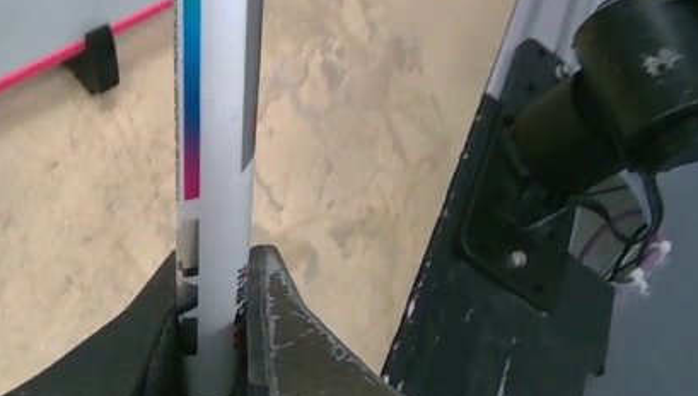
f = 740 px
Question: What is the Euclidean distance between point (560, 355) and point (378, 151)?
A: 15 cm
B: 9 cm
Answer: A

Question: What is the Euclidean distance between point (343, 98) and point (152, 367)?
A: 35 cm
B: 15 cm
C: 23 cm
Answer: A

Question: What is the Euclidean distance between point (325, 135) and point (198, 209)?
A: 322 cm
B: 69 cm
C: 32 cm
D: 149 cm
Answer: C

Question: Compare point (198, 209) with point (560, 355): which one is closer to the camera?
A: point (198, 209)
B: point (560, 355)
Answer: A

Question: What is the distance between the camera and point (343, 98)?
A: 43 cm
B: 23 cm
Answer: A

